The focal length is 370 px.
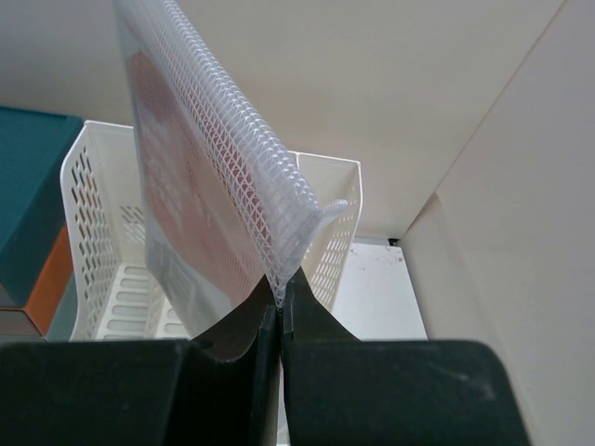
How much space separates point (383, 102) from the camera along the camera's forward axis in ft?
1.742

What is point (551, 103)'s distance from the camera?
442 mm

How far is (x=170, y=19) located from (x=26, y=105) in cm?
48.9

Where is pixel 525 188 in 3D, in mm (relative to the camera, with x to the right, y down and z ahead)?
(292, -49, 470)

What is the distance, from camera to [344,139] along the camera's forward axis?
22.81 inches

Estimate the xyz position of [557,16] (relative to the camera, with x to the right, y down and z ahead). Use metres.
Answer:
(0.316, -0.257, 0.446)

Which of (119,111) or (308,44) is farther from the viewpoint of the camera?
(119,111)

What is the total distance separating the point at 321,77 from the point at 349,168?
0.453 ft

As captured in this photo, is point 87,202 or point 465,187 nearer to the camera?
point 87,202

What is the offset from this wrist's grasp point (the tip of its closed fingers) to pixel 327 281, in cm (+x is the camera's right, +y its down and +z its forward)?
(4.6, 6.1, 38.7)

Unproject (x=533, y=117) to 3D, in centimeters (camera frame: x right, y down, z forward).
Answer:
(30.1, -13.9, 46.8)

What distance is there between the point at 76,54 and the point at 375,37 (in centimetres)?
37.6

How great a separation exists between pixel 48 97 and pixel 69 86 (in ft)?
0.123

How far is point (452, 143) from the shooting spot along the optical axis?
23.37 inches

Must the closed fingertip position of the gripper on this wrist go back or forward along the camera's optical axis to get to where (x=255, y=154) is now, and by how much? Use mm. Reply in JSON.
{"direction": "back", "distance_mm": 34}

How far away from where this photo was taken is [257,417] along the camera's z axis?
0.207ft

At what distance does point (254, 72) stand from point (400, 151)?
0.875 feet

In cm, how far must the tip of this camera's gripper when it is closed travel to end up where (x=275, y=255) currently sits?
3.5

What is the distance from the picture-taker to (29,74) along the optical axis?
0.473 metres

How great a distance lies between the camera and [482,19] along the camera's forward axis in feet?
1.474

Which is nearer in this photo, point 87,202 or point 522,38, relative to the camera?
point 87,202

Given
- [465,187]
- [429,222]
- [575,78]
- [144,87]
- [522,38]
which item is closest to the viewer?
[144,87]

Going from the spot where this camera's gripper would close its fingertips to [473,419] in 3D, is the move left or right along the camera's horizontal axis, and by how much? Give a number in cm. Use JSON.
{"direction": "right", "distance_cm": 1.9}

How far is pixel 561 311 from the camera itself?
404 millimetres

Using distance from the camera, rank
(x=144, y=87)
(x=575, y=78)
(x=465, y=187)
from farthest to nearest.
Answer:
1. (x=465, y=187)
2. (x=575, y=78)
3. (x=144, y=87)

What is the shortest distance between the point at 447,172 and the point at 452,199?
5.2cm

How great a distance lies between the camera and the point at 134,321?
0.540 m
